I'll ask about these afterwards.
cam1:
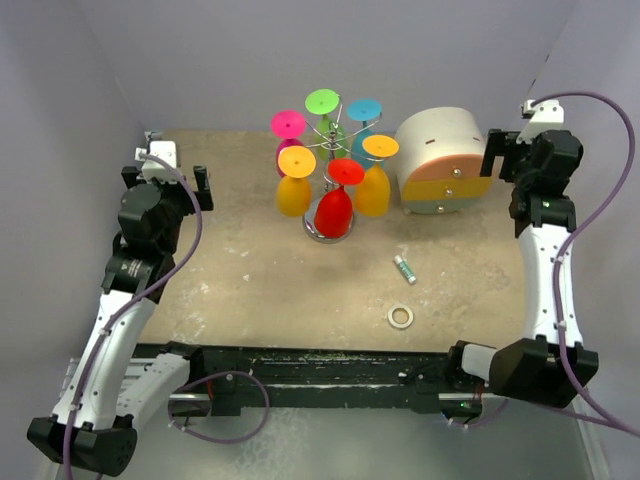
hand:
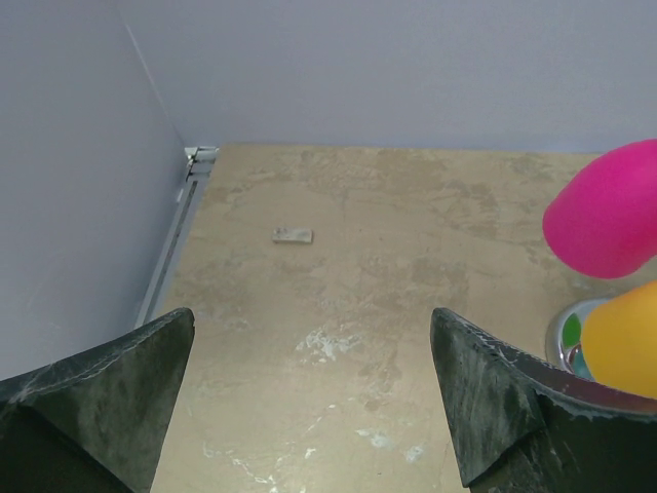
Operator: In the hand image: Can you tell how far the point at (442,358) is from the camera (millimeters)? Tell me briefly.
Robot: Somewhere near 134 mm.
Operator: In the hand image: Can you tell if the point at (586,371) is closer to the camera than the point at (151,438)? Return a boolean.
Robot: false
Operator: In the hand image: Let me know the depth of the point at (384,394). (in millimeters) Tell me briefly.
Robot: Depth: 442 mm.
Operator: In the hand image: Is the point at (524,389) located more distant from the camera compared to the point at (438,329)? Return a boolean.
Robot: false
